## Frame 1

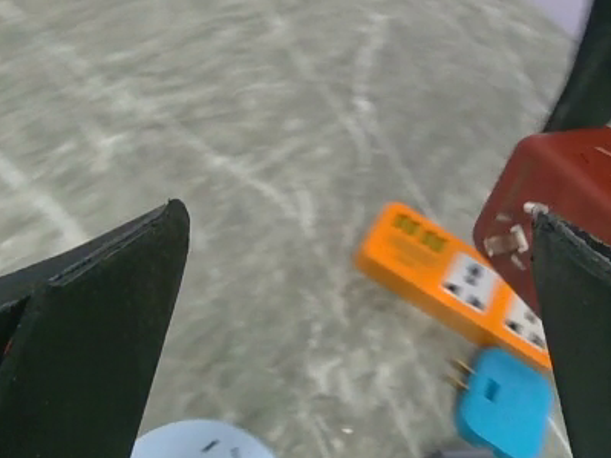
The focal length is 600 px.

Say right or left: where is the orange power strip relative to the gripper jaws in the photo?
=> right
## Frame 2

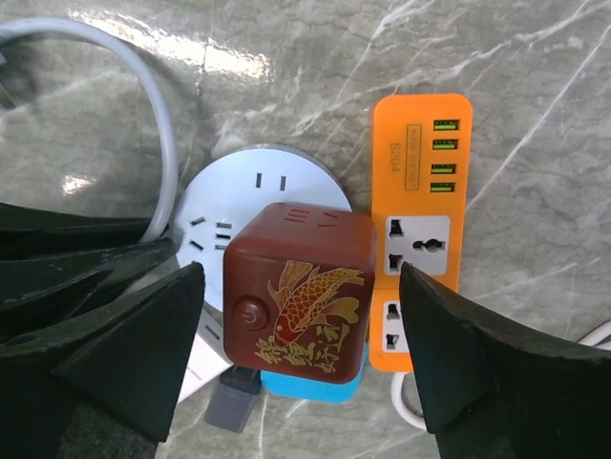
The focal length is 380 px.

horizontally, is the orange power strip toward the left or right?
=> right
